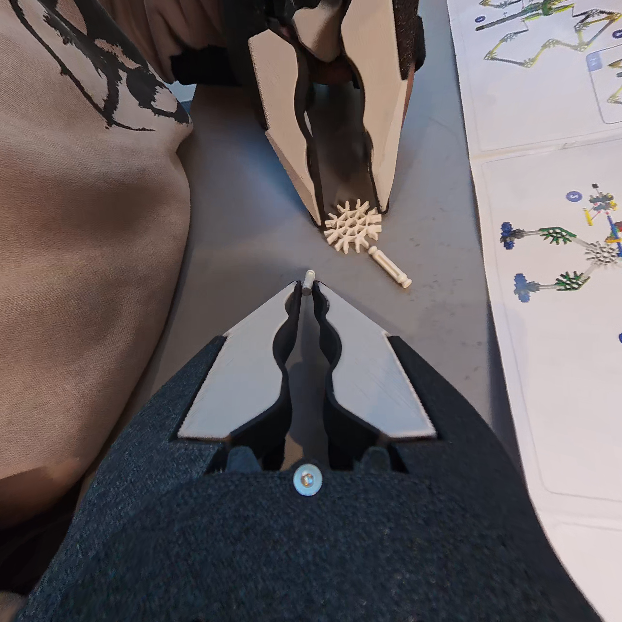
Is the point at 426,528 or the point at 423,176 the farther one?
the point at 423,176

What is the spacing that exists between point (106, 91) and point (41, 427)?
0.218m

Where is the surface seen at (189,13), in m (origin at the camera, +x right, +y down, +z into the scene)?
(-0.108, -0.265, 0.232)

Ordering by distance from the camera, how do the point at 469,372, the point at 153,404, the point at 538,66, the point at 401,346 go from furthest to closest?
the point at 538,66, the point at 469,372, the point at 401,346, the point at 153,404

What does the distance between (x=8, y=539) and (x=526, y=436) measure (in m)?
0.300

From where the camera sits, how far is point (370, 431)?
0.065m

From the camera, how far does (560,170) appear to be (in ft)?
0.488

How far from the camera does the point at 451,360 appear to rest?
0.448ft

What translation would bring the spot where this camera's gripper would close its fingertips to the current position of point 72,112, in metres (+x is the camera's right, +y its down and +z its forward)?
(-0.145, -0.106, 0.006)

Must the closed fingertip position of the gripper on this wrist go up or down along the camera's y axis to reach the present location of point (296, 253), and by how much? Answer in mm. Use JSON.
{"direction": "up", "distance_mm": 26}

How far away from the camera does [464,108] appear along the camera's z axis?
17.9 centimetres

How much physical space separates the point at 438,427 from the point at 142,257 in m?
0.207

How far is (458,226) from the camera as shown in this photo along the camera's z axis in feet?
0.514

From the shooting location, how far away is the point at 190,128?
24.9 cm

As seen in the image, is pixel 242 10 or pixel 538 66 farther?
pixel 538 66

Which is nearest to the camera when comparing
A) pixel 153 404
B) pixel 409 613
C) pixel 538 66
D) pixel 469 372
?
pixel 409 613

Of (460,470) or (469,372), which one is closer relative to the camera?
(460,470)

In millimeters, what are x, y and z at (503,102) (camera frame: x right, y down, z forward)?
(127, -137, 172)

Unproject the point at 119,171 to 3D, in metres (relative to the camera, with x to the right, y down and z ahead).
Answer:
(-0.128, -0.093, 0.174)

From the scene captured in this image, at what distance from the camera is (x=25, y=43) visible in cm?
13.9

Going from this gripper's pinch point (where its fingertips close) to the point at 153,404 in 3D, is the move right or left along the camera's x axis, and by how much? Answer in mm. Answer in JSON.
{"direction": "left", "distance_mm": 43}

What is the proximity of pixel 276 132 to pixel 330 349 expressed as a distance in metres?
0.133

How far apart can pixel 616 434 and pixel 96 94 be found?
340 millimetres

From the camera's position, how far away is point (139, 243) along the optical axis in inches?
7.34

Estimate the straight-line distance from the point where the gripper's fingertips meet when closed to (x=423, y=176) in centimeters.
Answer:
10.8

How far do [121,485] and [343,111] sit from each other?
262 millimetres

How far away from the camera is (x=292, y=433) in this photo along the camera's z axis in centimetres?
14.9
